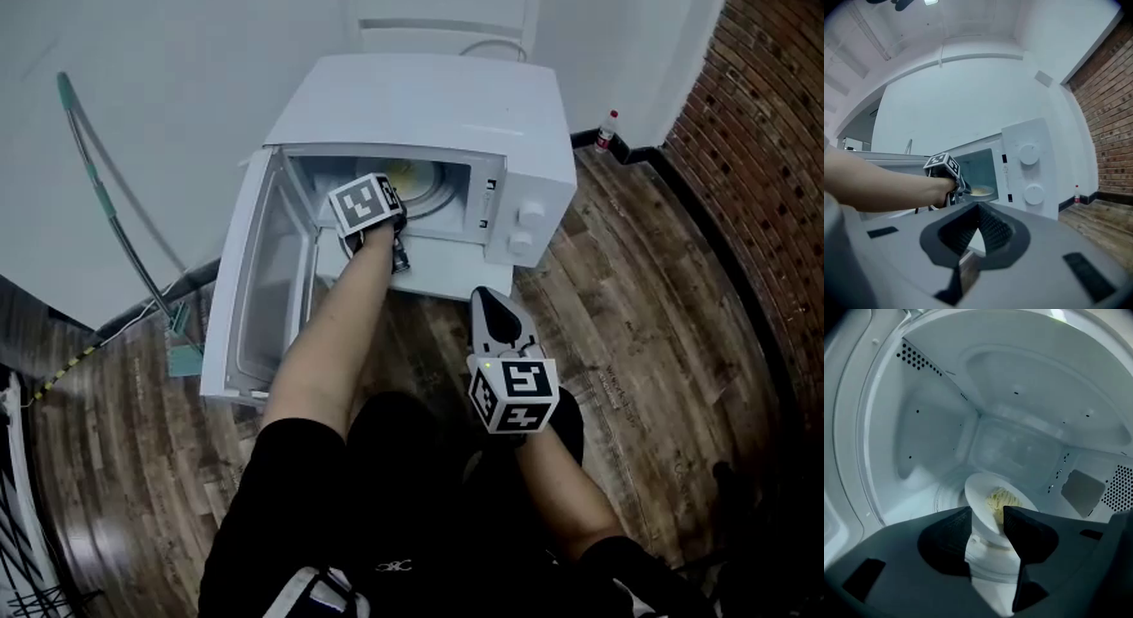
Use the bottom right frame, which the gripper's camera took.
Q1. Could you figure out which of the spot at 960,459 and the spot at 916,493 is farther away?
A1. the spot at 960,459

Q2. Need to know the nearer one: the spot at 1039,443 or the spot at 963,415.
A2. the spot at 963,415

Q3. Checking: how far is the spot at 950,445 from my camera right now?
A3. 193 mm

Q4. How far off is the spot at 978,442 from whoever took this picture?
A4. 260 mm

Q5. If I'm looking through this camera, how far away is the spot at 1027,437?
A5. 225 mm

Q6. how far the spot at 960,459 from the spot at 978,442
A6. 70 mm

